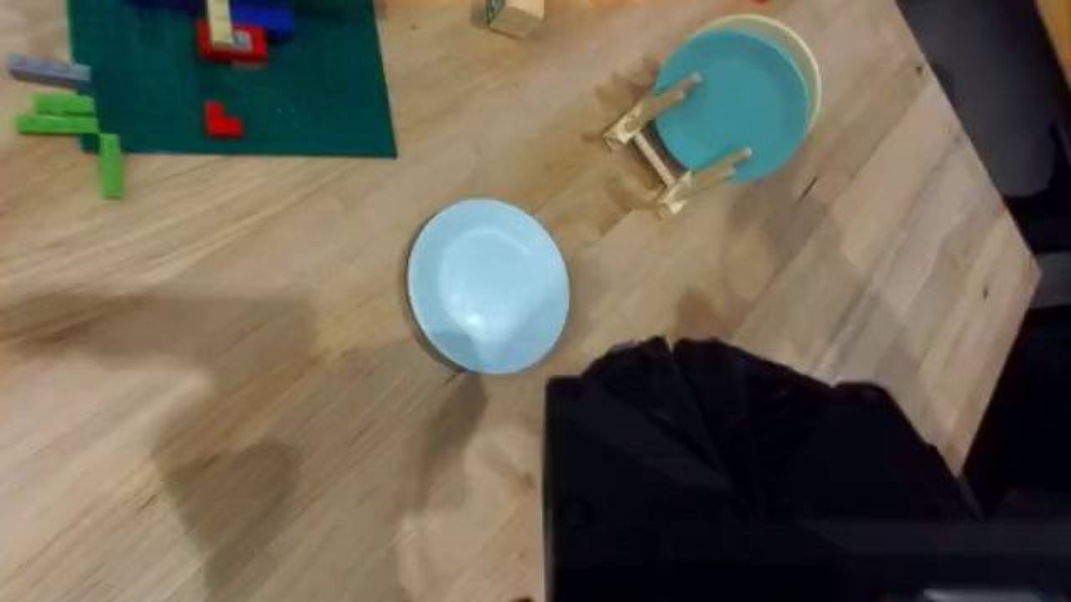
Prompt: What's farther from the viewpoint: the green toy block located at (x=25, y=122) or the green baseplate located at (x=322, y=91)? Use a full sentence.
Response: Of the green toy block located at (x=25, y=122) and the green baseplate located at (x=322, y=91), the camera is farther from the green baseplate.

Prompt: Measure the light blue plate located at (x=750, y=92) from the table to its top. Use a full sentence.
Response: The light blue plate located at (x=750, y=92) rises 11.3 centimeters from the table.

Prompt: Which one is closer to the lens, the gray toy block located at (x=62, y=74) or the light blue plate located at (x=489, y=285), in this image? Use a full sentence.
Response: When the gray toy block located at (x=62, y=74) and the light blue plate located at (x=489, y=285) are compared by distance to the camera, the closer is the gray toy block.

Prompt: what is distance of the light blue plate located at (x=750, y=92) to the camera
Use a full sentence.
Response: The depth of the light blue plate located at (x=750, y=92) is 43.1 centimeters.

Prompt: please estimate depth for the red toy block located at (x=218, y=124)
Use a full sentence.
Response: Seen from the camera, the red toy block located at (x=218, y=124) lies at a depth of 32.5 centimeters.

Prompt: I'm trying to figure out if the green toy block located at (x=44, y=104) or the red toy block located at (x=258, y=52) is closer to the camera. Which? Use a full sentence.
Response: From the camera's viewpoint, the closer of the green toy block located at (x=44, y=104) and the red toy block located at (x=258, y=52) is the green toy block.

